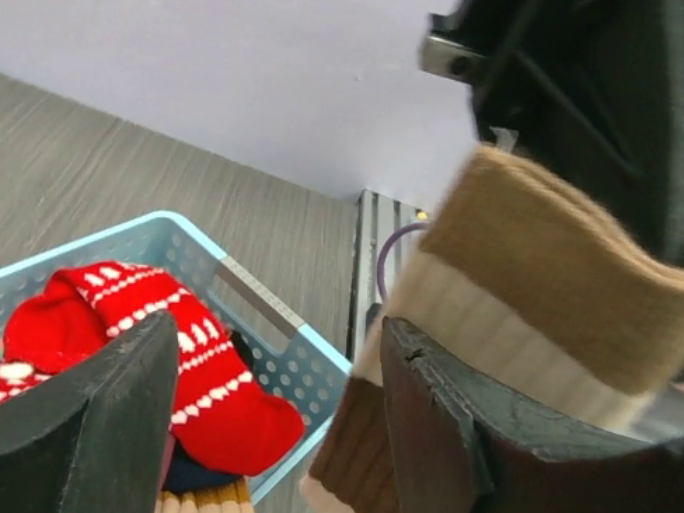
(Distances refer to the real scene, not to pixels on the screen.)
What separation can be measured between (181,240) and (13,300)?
0.427 ft

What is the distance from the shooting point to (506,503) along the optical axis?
64mm

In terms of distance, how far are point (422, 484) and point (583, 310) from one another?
0.044 m

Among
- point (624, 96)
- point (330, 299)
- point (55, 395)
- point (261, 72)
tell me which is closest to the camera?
point (55, 395)

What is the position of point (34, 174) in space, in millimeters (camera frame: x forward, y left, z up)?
(555, 296, 79)

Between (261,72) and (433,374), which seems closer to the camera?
(433,374)

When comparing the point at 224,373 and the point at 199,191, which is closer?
the point at 224,373

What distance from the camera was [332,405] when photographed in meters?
0.423

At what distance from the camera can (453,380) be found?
9.9cm

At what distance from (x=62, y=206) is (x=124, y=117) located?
0.204 metres

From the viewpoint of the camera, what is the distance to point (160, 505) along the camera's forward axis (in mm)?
285

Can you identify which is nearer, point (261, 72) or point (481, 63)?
point (481, 63)

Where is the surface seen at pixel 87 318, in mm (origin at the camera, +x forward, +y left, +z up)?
(346, 151, -37)

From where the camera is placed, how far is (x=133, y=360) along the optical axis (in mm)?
105

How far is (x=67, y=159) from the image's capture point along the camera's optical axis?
0.594 m

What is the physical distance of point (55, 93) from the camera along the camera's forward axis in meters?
0.667

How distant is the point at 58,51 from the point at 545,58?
66.3cm

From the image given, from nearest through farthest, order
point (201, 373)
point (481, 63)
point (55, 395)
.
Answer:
point (55, 395) → point (481, 63) → point (201, 373)

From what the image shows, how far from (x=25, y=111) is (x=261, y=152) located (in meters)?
0.268

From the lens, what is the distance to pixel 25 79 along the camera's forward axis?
0.681m

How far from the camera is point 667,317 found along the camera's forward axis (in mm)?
108

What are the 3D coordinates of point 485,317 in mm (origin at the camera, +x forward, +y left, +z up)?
(127, -29, -12)

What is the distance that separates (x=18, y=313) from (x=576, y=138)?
1.039 ft
